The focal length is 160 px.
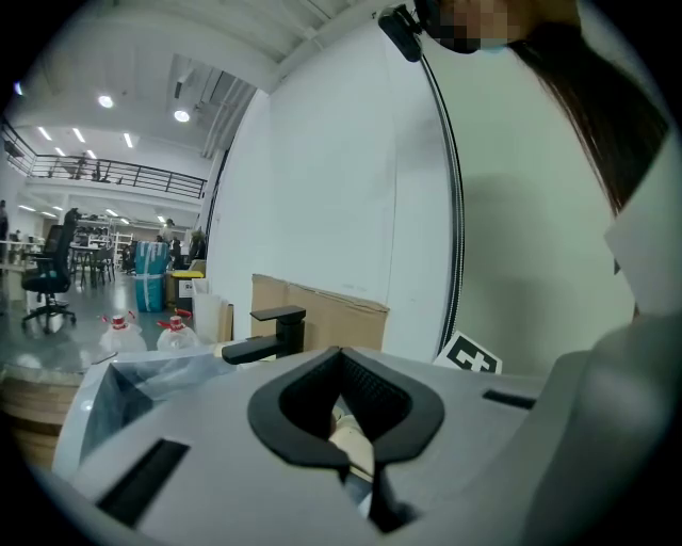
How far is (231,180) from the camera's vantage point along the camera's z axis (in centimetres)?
130.6

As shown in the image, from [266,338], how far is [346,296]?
179 millimetres

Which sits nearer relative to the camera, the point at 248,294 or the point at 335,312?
the point at 335,312

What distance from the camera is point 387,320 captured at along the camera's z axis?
269mm

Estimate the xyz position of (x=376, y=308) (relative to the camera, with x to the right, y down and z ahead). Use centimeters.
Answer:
(6.4, 6.7, 27.1)

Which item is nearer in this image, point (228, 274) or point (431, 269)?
point (431, 269)

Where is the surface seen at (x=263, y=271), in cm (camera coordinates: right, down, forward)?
(-31.0, 0.5, 61.9)

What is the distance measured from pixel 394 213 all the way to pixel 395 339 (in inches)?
8.79

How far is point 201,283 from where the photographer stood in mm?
1531

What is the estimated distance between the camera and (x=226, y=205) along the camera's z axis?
1288mm

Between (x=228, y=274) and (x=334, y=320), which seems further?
(x=228, y=274)

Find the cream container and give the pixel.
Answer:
(353, 435)

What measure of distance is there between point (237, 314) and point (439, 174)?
3.514ft

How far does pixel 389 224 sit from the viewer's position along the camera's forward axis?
0.919ft

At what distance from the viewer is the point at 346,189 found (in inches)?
14.00

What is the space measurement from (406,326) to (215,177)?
20.102 feet

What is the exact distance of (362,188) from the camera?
325 millimetres

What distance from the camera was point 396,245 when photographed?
10.56 inches
